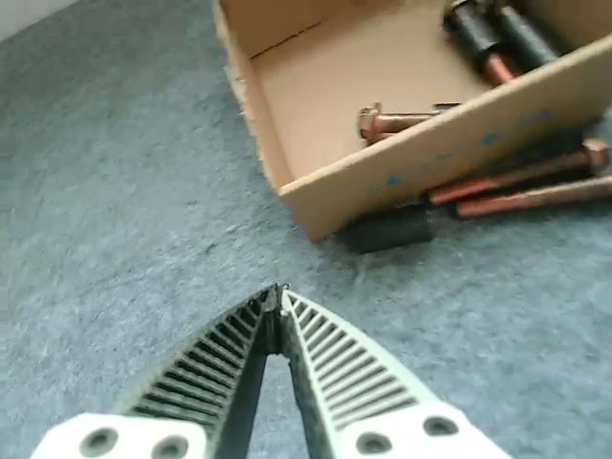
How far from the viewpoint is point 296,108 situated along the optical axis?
0.854 feet

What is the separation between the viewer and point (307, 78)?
0.267m

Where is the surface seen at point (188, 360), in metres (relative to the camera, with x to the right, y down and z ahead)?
(-0.026, 0.029, 0.096)

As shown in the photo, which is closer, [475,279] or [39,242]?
[475,279]

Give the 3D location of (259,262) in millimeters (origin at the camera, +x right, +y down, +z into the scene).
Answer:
(-25, 18, 228)

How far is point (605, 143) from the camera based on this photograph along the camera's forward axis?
0.592 ft

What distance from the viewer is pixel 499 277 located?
0.610 feet

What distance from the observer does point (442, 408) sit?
0.080 m

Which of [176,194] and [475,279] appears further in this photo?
[176,194]

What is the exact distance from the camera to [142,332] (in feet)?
0.768

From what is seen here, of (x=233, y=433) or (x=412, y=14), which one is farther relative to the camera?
(x=412, y=14)

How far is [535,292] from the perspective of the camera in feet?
0.588

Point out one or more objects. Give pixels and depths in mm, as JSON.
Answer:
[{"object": "loose sleeve", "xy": [388, 229], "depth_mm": 196}]

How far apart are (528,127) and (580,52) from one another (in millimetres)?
36

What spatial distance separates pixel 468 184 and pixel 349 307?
7.9 cm

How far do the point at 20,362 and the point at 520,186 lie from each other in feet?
0.942

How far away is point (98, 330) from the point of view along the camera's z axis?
24.4 cm

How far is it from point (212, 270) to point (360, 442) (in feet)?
0.568
